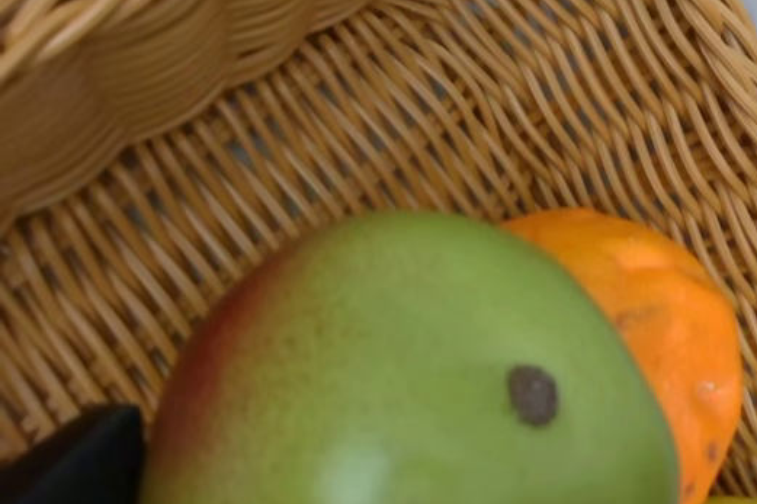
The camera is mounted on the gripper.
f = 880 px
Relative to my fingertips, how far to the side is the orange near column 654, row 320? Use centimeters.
Looks like 3.8 cm right.
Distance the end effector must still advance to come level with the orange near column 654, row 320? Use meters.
Roughly 0.063 m ahead of the tips.
